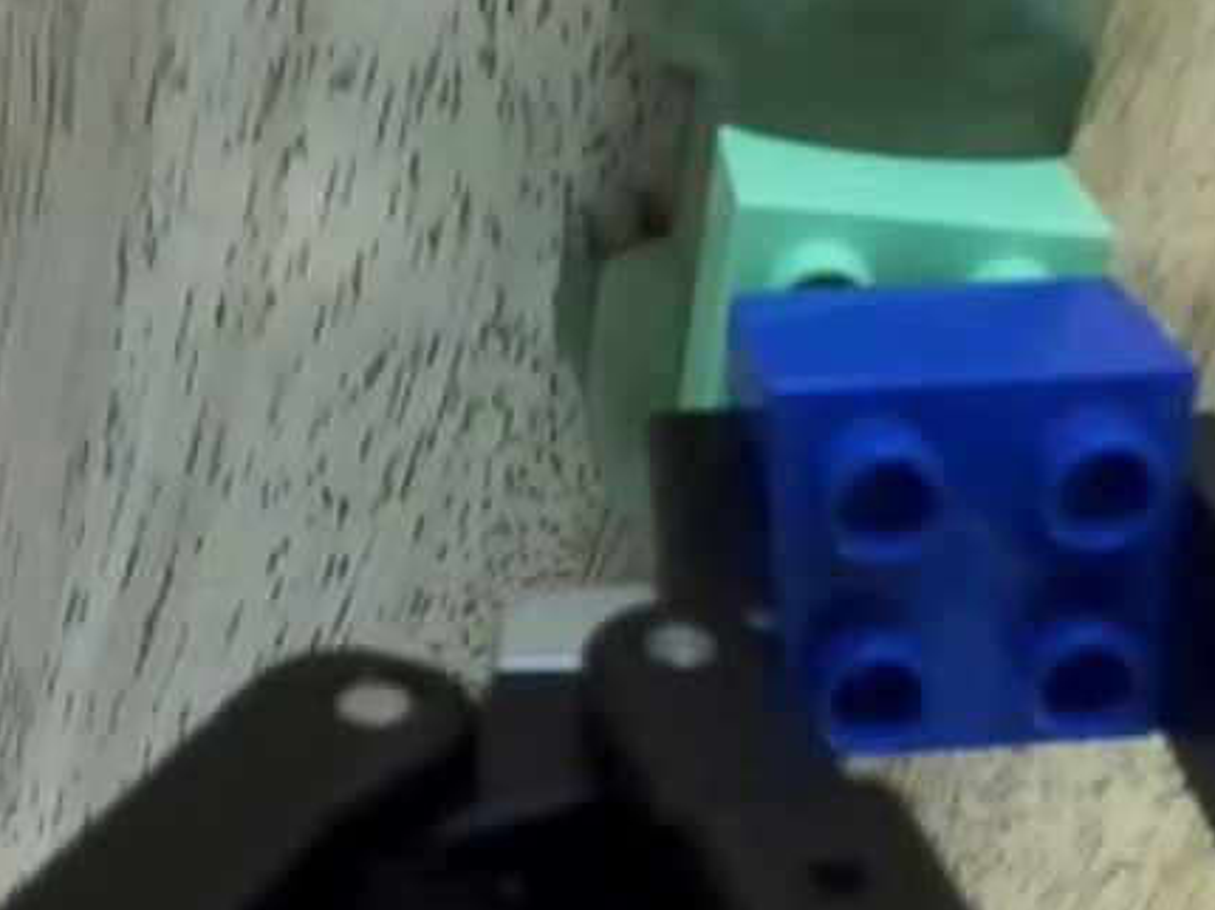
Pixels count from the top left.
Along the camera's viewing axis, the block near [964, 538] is 15cm out.
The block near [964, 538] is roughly 3cm across.
